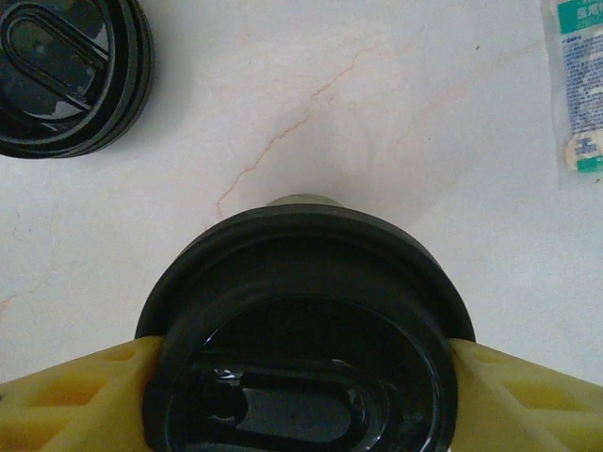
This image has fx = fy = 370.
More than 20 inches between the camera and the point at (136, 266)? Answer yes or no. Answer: No
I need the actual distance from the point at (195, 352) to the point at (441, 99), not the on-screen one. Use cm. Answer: 17
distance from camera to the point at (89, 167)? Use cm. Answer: 19
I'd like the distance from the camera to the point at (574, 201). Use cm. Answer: 19
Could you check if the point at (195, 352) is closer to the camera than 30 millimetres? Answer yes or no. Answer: No
